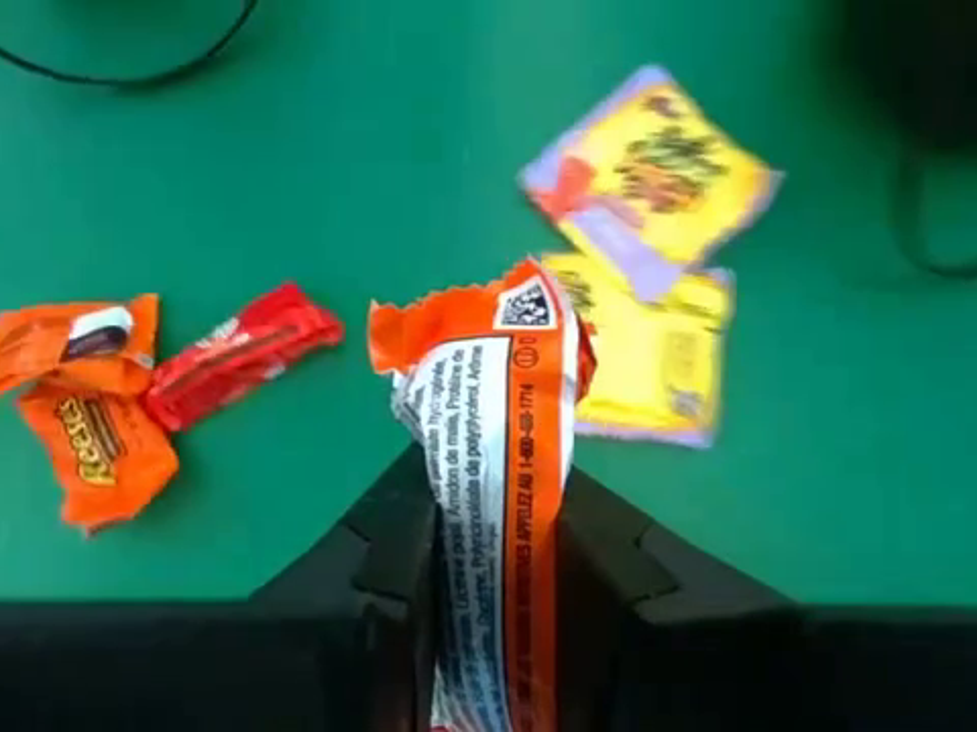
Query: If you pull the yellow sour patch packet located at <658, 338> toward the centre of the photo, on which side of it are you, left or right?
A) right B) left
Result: B
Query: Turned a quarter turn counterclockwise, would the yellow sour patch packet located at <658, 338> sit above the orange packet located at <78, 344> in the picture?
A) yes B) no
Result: A
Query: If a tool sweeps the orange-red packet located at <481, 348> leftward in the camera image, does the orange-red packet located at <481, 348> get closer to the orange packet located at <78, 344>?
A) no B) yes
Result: B
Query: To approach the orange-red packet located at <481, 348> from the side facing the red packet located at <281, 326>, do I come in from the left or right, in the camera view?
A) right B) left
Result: B
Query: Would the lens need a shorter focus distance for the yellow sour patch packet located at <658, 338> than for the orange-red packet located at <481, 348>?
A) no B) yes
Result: A
